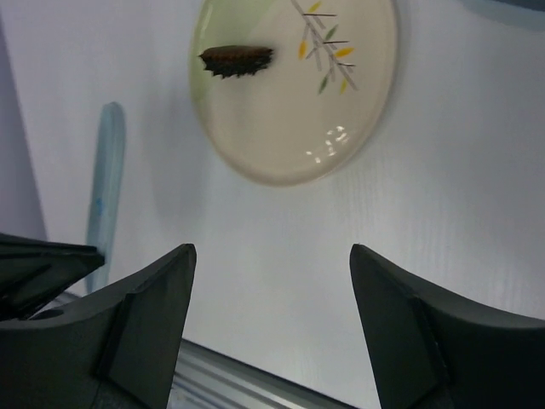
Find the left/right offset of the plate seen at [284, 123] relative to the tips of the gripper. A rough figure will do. Right: 1 centimetre.
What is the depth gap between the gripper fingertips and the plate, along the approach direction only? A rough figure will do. 17 centimetres.
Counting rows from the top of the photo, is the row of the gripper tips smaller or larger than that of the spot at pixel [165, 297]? The row number is smaller for the gripper tips.
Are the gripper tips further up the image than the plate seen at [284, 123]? No.
